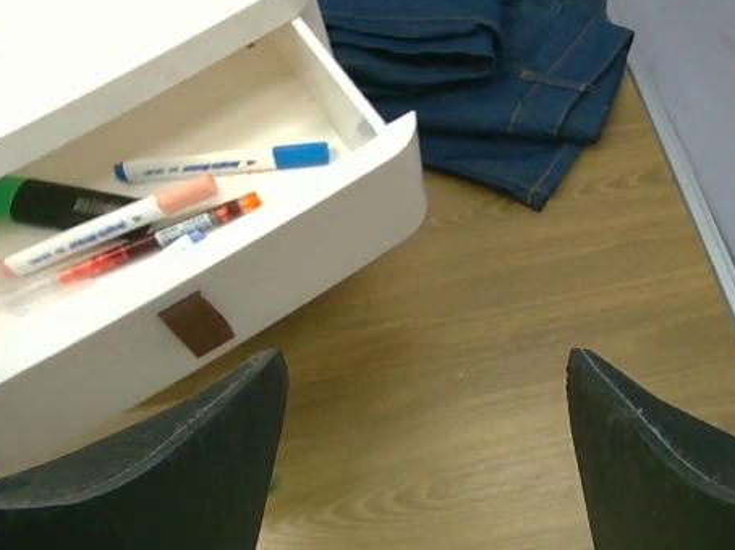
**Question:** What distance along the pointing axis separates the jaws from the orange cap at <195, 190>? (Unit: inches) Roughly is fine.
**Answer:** 7

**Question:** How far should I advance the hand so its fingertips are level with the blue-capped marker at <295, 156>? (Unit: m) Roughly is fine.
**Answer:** 0.21

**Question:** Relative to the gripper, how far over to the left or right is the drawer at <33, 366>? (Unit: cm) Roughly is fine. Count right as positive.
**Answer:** -16

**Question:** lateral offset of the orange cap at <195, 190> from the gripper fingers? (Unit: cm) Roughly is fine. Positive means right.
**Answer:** -13

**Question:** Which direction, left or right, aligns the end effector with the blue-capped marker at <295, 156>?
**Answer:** left

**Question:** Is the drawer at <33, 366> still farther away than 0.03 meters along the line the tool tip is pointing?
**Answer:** yes

